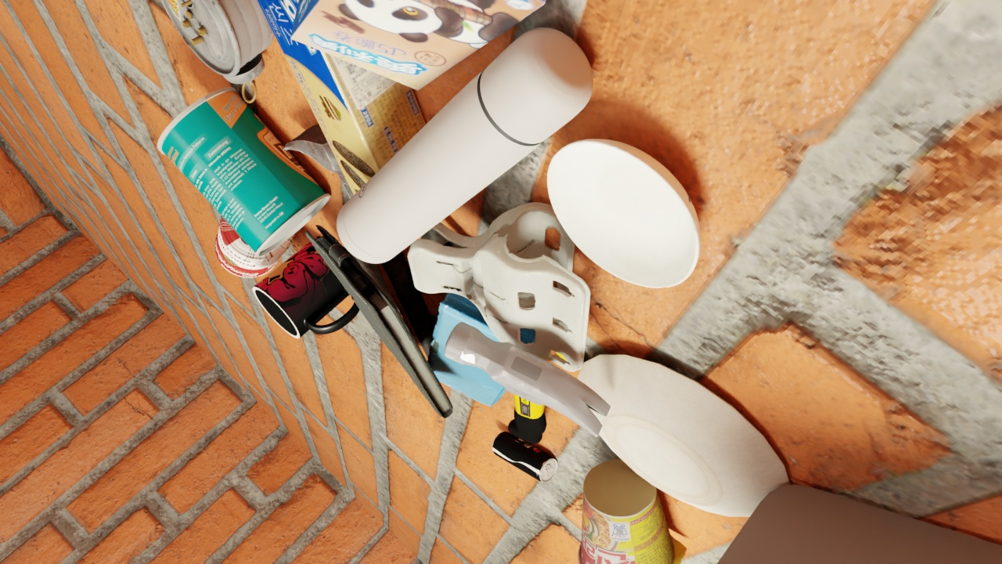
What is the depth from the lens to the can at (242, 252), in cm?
92.0
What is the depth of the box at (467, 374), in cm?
69.4
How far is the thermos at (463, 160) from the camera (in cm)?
44.7
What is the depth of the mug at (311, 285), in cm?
87.1
